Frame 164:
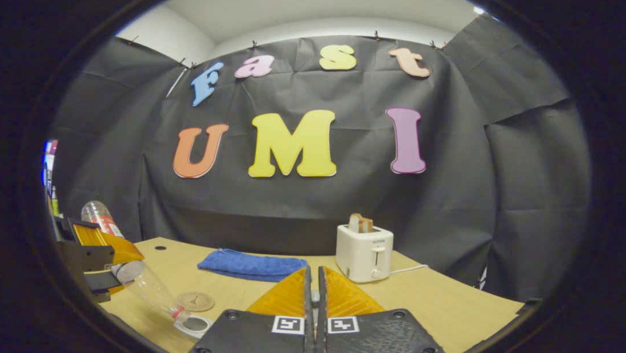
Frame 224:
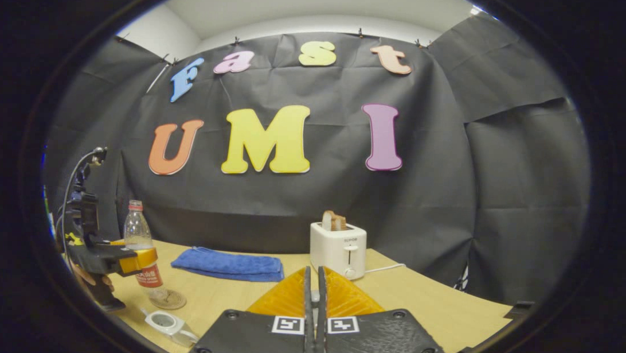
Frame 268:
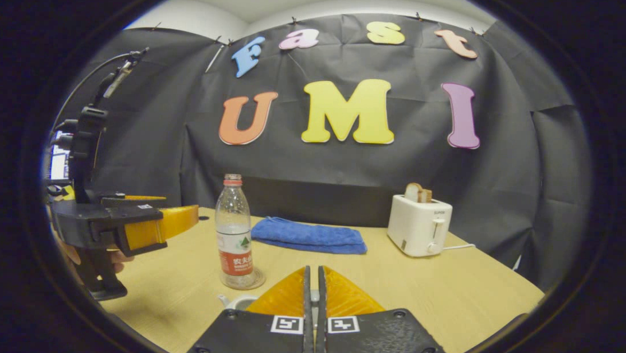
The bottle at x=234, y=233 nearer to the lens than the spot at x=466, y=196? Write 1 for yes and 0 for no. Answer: 1
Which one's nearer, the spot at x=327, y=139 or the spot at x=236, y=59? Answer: spot at x=327, y=139
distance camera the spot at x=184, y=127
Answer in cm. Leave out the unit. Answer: 79.9
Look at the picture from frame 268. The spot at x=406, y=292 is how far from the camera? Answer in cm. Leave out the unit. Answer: 24.9
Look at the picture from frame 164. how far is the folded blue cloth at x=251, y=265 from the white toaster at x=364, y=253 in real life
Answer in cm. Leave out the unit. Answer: 33.9
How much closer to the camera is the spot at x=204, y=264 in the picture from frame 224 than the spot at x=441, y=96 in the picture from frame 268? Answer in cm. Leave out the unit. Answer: 8.7
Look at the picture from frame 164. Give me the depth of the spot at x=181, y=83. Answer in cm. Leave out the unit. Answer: 90.5
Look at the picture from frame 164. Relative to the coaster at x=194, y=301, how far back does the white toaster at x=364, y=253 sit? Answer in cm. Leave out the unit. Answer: 16.0
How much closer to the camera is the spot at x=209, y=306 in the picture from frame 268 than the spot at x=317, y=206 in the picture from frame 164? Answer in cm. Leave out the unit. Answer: 45.6
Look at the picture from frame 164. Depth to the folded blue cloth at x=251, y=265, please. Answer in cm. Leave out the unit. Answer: 48.6
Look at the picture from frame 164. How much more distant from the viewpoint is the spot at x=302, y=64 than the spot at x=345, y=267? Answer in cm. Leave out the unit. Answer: 36.2
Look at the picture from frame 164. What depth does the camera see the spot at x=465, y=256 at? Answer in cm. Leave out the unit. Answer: 45.6
